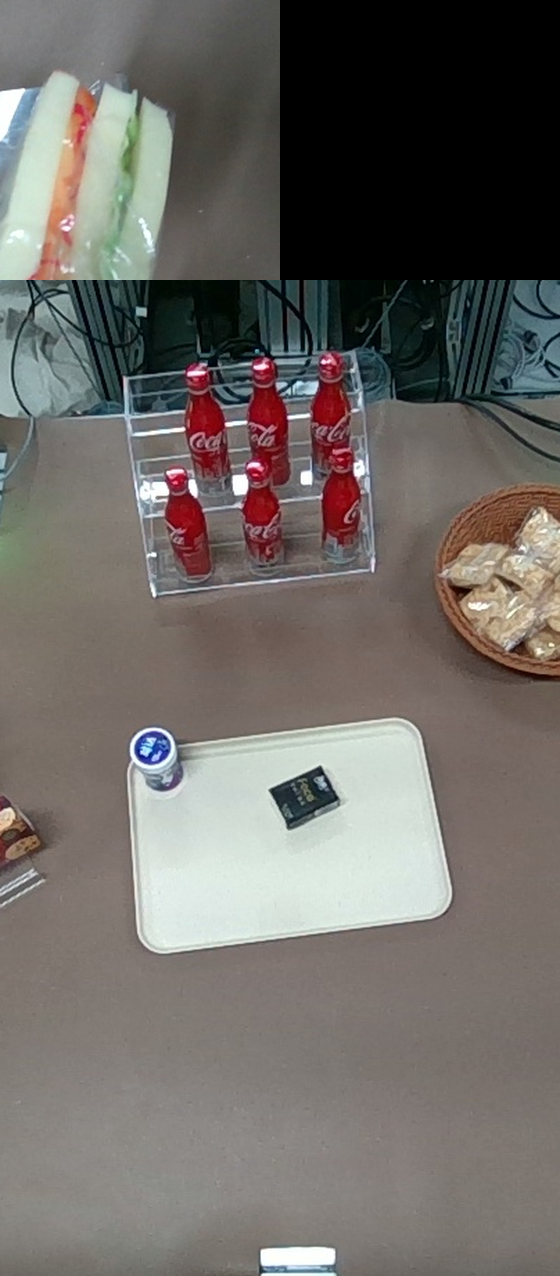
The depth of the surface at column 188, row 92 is 0.34 m.
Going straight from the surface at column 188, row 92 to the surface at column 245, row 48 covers 0.04 m.
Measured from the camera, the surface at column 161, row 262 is 0.36 m away.
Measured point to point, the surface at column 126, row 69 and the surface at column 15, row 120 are 0.16 m apart.
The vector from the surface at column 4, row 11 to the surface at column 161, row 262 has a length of 0.20 m.
